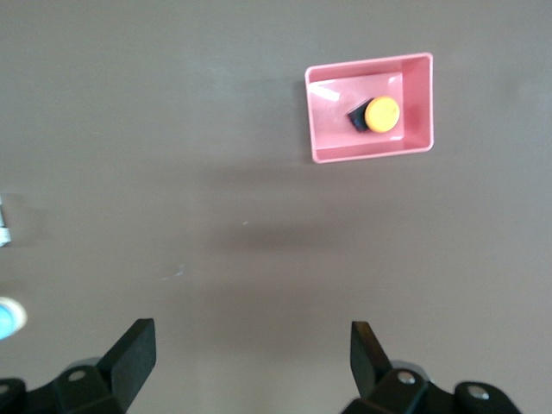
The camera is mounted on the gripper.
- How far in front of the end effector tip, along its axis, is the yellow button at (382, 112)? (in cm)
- about 22.5 cm
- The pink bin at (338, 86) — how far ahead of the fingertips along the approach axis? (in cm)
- about 29.9 cm
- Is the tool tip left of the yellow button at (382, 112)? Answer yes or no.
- yes
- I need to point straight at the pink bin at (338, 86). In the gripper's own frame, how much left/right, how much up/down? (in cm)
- right by 9.3 cm; up by 18.7 cm
